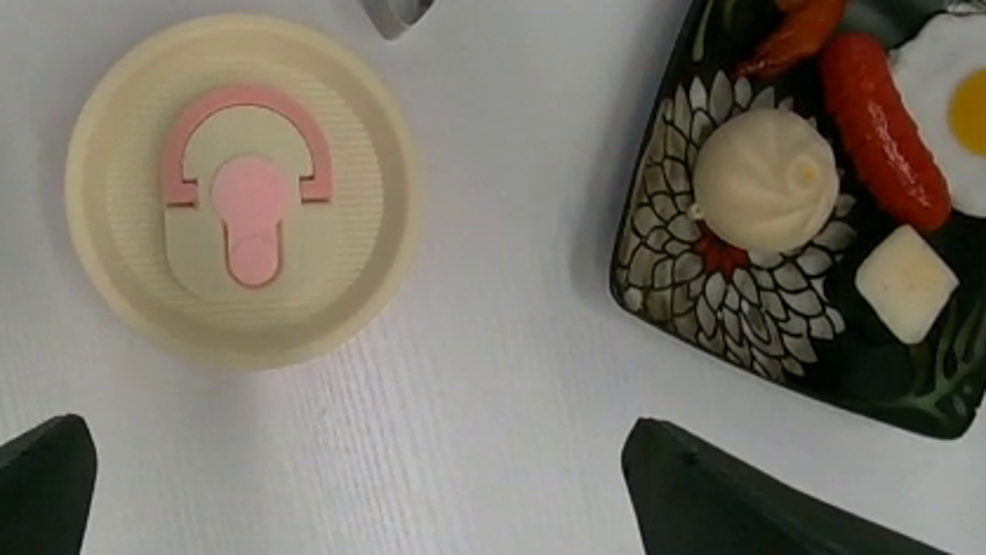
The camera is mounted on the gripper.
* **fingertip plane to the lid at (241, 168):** 0.147 m
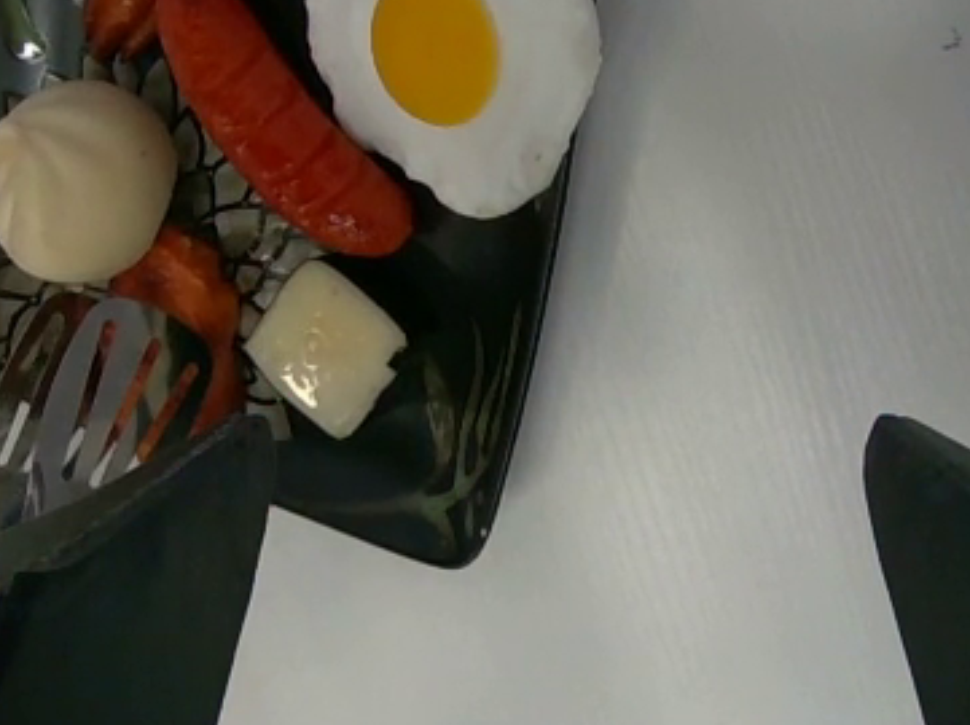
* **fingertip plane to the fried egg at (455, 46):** 0.132 m
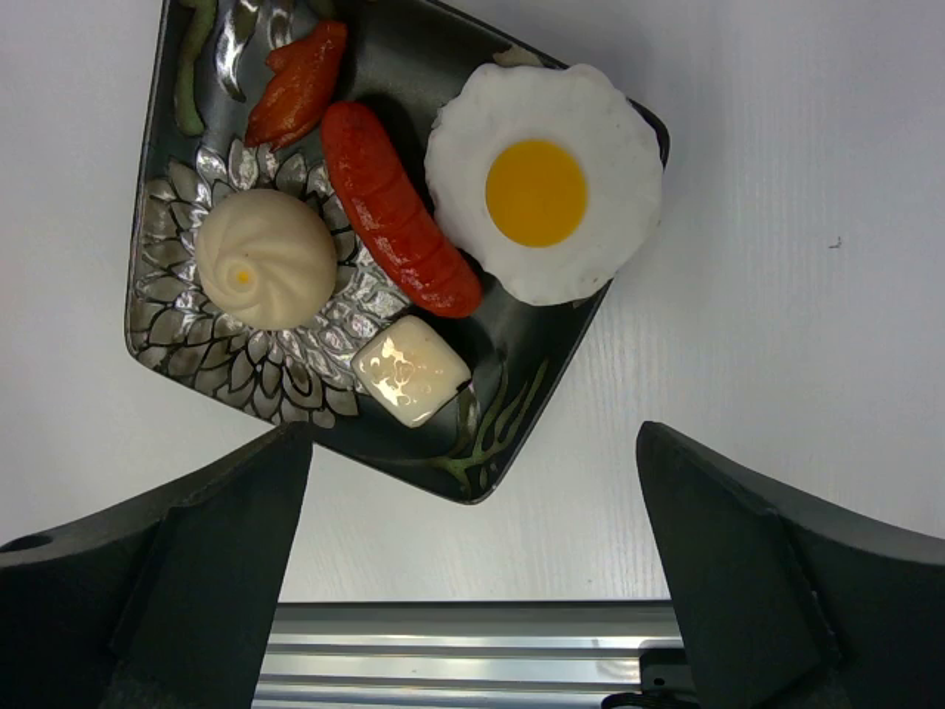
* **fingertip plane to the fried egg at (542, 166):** 0.107 m
